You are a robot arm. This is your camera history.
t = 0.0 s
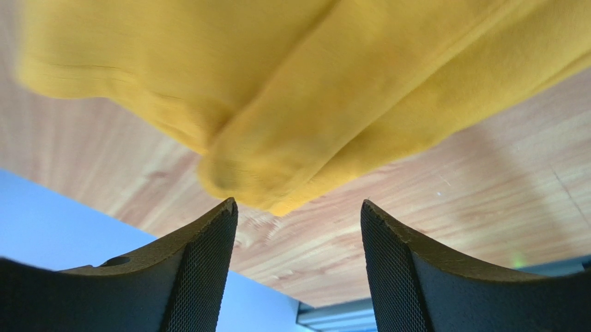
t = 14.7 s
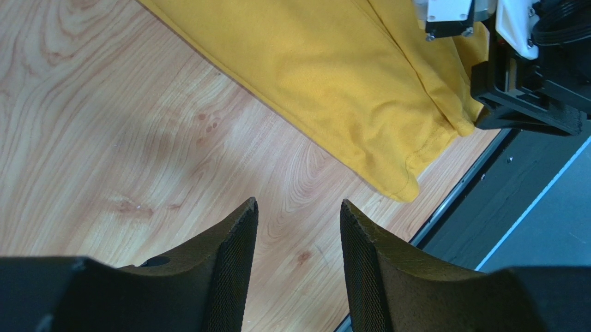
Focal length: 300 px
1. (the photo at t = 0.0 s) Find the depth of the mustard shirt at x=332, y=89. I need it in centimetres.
13.7 cm
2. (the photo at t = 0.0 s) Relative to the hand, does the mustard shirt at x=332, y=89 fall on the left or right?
Right
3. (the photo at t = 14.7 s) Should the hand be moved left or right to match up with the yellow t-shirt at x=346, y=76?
Right
